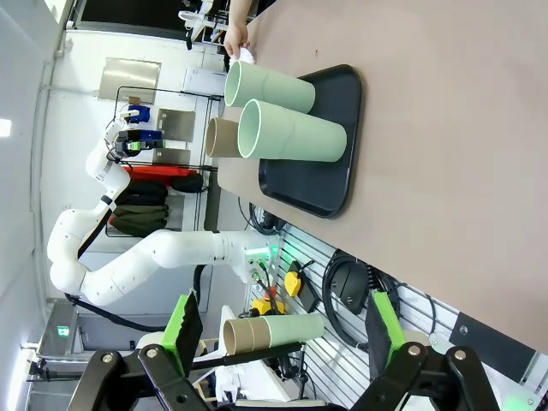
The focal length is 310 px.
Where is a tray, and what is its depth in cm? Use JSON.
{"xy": [314, 187], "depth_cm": 56.8}
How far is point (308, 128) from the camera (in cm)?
44.9
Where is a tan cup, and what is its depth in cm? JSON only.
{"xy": [221, 136], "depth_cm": 60.5}
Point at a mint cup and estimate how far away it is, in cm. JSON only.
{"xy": [250, 81], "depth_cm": 49.6}
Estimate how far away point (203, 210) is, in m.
4.50
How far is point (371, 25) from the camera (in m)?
0.42
